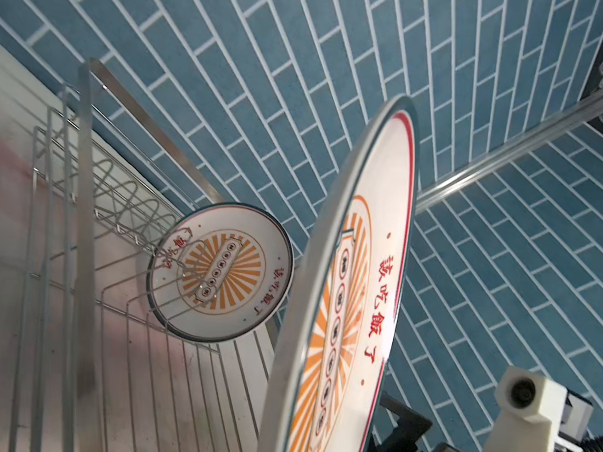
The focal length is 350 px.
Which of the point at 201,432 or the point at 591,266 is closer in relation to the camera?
the point at 201,432

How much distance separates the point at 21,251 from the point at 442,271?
0.81 m

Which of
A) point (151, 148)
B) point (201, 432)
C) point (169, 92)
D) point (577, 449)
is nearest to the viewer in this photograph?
point (577, 449)

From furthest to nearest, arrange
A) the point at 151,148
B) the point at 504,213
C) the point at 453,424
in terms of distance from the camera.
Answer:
the point at 504,213 > the point at 453,424 > the point at 151,148

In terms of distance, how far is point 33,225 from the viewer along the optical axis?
0.30 metres

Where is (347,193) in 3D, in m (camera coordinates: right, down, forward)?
(0.010, -0.007, 0.088)

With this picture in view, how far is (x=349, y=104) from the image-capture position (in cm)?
67.5

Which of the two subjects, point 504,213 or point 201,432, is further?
point 504,213

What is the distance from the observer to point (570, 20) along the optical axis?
0.73 m

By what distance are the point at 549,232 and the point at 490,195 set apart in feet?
0.46

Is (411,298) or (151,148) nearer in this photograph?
(151,148)

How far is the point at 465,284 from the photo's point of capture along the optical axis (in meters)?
0.83

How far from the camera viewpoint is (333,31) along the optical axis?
0.57 meters

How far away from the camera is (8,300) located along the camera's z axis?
0.24m

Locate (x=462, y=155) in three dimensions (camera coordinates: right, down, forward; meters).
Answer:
(0.368, -0.146, 0.905)

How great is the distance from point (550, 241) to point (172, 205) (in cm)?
78.0

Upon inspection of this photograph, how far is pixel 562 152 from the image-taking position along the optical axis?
2.965 feet

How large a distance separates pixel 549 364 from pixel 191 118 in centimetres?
77.3

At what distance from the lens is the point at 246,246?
17.41 inches

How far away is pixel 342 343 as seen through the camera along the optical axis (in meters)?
0.17

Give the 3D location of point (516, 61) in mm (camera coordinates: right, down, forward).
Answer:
(392, -280, 756)

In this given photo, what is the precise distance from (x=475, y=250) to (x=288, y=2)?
63.3 cm

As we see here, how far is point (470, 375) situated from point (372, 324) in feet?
2.16
